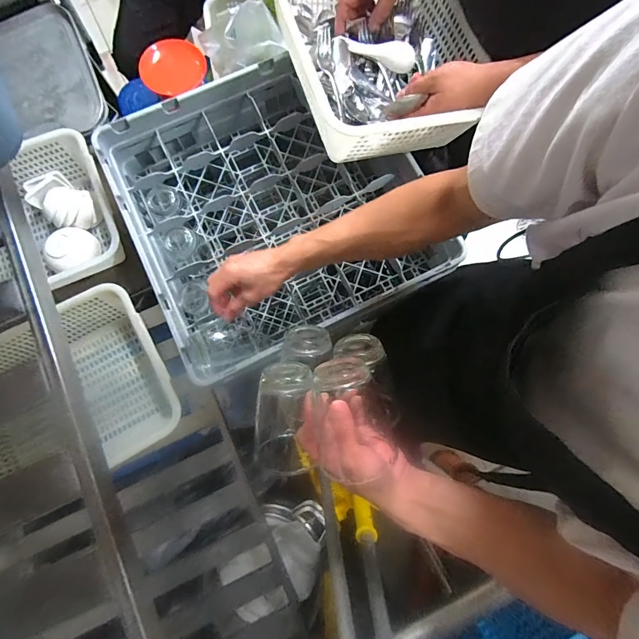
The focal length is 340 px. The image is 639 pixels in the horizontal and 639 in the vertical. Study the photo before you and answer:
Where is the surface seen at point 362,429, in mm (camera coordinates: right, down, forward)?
(47, 123, 398)

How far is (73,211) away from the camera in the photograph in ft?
2.340

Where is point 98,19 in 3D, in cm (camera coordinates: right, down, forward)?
(-103.8, -140.8, 149.9)

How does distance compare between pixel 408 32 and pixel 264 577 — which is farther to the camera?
pixel 264 577

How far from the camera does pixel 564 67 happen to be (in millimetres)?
222

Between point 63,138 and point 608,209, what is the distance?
2.933 ft

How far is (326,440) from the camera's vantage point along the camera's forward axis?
1.211ft

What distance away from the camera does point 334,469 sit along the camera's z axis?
0.357m

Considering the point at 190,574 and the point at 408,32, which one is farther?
the point at 190,574

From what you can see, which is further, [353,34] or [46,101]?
[46,101]

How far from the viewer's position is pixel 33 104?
0.776 m

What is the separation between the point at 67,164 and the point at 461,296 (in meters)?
0.846

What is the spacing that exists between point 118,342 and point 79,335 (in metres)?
0.082

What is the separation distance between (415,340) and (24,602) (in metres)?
0.499

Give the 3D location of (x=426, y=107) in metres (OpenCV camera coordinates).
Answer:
(0.151, -0.300, 0.477)

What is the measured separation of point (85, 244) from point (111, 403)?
0.344 metres

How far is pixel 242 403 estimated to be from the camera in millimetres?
907

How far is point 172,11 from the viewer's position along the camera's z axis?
949 mm

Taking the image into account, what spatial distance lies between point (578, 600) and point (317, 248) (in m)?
0.435

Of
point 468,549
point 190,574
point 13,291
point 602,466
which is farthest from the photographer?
point 190,574

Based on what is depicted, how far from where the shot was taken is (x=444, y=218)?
0.394 meters

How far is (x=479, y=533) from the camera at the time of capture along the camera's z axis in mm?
359

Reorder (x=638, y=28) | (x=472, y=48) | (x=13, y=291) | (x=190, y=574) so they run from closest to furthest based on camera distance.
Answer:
(x=638, y=28) < (x=13, y=291) < (x=472, y=48) < (x=190, y=574)
